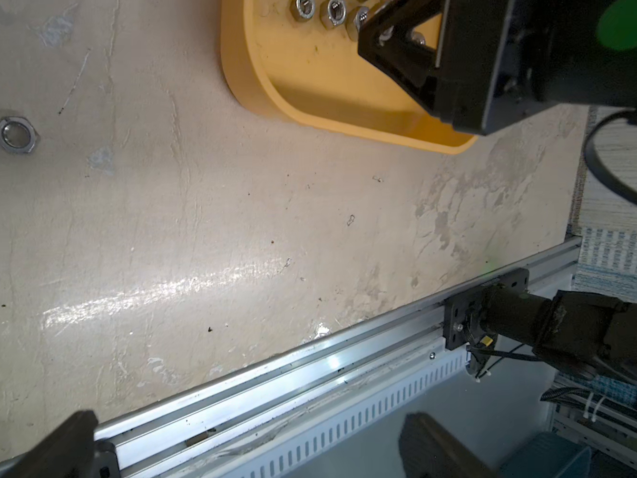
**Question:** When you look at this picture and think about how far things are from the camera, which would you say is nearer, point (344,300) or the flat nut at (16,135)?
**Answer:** flat nut at (16,135)

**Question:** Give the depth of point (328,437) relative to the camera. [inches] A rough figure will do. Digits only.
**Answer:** 14

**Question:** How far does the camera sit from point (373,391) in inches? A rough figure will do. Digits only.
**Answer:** 15

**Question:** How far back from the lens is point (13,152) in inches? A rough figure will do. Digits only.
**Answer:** 6

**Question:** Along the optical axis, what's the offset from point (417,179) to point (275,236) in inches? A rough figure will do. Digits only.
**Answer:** -4

